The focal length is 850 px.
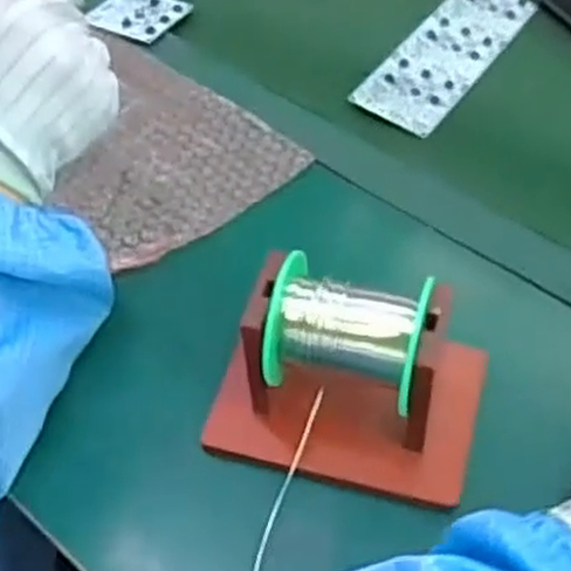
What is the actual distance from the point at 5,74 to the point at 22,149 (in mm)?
40

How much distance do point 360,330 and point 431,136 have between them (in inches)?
10.86

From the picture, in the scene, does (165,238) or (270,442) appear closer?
(270,442)

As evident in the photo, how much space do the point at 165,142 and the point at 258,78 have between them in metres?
0.098

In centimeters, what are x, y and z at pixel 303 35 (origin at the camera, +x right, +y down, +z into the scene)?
(1.5, -20.8, 70.9)

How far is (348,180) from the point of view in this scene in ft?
1.954

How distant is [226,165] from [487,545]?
1.141 feet

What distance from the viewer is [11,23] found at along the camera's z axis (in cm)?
45.7

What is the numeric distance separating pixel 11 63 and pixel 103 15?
0.983ft

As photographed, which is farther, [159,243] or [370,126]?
[370,126]

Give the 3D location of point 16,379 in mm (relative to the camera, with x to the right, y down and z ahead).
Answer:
(-138, 48, 438)

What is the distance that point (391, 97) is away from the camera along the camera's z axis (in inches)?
25.68

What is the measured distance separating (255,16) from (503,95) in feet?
0.743

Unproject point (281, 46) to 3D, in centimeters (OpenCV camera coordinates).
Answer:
(-0.3, -19.6, 69.9)

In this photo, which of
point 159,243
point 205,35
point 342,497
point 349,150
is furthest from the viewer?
point 205,35

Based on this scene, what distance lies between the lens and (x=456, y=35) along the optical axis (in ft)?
2.327

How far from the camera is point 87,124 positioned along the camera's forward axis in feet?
1.617

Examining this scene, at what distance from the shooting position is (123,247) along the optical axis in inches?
22.04

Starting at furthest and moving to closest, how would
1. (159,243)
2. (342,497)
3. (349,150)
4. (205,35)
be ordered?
(205,35) → (349,150) → (159,243) → (342,497)

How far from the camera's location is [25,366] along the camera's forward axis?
1.454 feet

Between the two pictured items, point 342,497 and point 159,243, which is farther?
point 159,243

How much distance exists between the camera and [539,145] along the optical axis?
0.617m

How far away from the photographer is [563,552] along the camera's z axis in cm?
34.4
